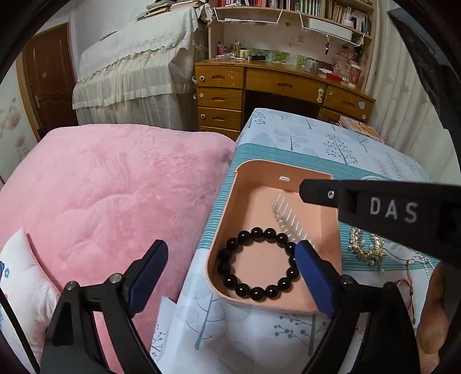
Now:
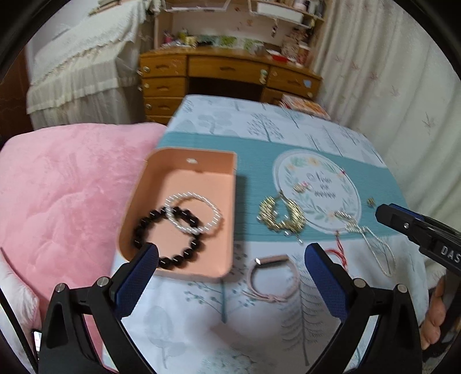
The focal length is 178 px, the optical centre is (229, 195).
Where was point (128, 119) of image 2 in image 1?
[180, 127]
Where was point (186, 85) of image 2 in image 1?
[242, 97]
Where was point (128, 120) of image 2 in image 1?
[181, 128]
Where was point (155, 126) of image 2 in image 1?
[217, 136]
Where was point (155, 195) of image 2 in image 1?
[242, 213]
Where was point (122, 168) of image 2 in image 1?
[182, 175]
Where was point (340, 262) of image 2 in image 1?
[408, 291]
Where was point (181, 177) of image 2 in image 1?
[269, 195]
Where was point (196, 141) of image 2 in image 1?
[277, 156]
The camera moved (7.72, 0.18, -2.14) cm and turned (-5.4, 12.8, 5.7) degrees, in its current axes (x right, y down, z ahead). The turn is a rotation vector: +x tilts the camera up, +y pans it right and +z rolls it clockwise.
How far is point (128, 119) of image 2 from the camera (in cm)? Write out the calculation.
Match in image 1: (180, 127)
Lens distortion: too large to triangulate
Depth by eye ≈ 107.7 cm
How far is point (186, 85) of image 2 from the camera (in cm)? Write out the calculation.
Match in image 1: (242, 97)
Lens distortion: too large to triangulate
Depth by eye ≈ 97.0 cm
